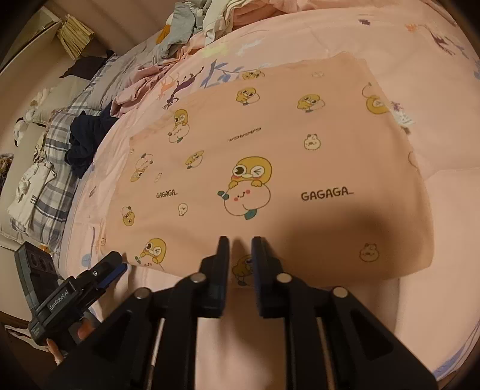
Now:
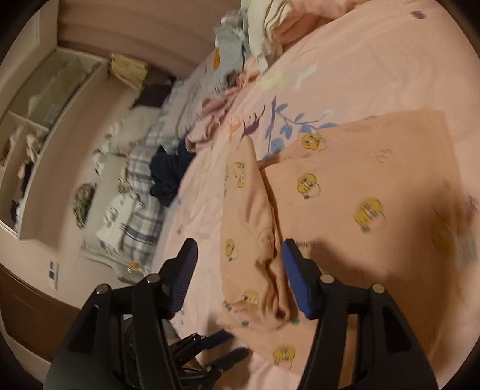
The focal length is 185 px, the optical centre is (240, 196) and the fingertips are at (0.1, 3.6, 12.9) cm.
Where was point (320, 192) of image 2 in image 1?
[256, 102]
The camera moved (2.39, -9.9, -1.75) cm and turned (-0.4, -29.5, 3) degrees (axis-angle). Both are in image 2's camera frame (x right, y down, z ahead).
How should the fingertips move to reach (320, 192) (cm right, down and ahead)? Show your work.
Same point in image 1: (256, 102)
Lens distortion: too large to triangulate
Depth ≈ 15.6 cm
Right of the camera ≈ 7.2 cm
Down from the camera ≈ -0.3 cm
From the fingertips = (right, down, depth) − fingertips = (7.2, -0.3, 15.6) − (0.1, 3.6, 12.9) = (7.1, -3.9, 2.7) cm
Is that point where the fingertips would close? no
